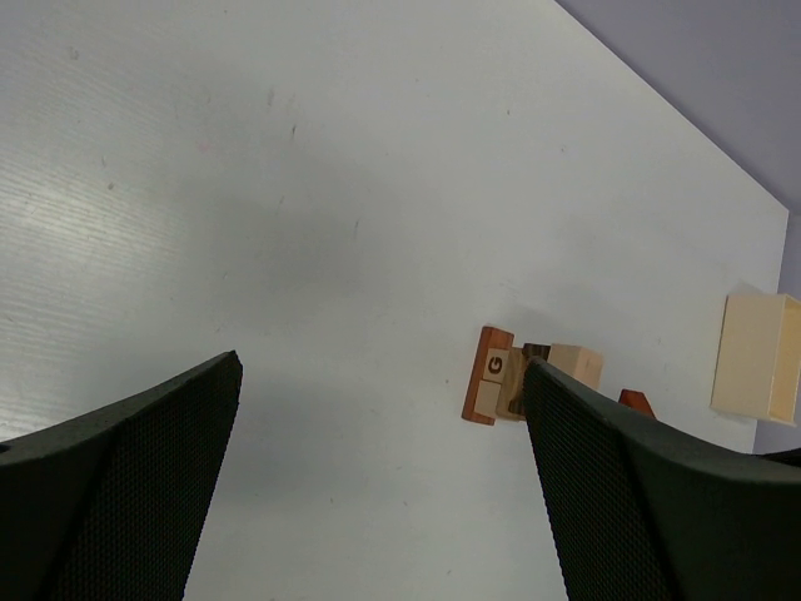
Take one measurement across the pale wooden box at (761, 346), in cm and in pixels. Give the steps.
Real span ≈ 16.4 cm
Endpoints: (752, 416), (768, 295)
Span in pixels = √((768 - 752)² + (416 - 295)²) = 122 px
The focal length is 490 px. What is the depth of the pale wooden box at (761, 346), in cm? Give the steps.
Depth = focal length · real span / span in pixels = 490 · 16.4 / 122 = 65.9 cm
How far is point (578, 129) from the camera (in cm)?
53.5
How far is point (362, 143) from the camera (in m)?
0.403
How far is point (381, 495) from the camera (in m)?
0.415
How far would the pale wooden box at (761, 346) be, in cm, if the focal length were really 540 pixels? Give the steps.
Depth = focal length · real span / span in pixels = 540 · 16.4 / 122 = 72.6 cm
